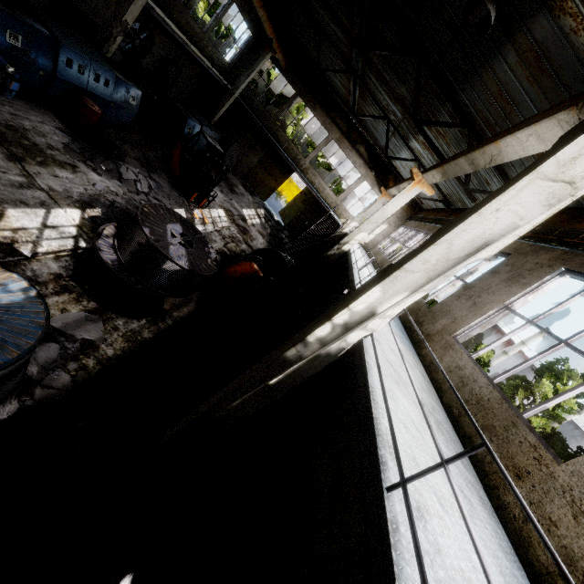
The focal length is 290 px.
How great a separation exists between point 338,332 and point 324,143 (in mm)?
23386

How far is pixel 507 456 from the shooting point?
13.0ft

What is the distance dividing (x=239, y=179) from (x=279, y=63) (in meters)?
8.65

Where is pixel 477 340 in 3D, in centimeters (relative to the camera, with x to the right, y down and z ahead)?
(3277, 862, 5153)

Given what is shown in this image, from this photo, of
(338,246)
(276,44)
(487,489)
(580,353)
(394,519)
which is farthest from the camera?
(276,44)

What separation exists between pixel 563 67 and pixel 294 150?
66.7 ft

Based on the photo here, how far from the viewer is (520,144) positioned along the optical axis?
499cm

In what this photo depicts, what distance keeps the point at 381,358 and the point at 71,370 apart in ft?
16.2

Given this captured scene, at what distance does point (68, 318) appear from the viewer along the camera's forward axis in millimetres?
5316

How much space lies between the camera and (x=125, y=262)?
19.5ft

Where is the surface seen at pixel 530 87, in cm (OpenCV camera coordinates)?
(528, -453, 646)

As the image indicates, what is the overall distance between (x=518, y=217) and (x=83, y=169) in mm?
10394

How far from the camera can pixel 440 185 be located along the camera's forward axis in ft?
52.3

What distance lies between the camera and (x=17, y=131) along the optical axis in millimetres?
7344

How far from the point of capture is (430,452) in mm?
3043

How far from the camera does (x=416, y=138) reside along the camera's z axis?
563 inches

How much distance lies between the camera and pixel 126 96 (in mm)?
11055

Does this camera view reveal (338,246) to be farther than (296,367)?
Yes

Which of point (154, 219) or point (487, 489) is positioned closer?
point (487, 489)

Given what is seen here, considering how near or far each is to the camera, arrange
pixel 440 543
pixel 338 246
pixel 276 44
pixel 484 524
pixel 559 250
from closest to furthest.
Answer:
pixel 440 543 → pixel 484 524 → pixel 559 250 → pixel 338 246 → pixel 276 44

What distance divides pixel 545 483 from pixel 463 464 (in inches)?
32.8

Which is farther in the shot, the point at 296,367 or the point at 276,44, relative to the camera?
the point at 276,44

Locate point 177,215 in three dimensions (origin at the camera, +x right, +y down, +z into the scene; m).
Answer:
(-2.81, -1.87, 7.16)
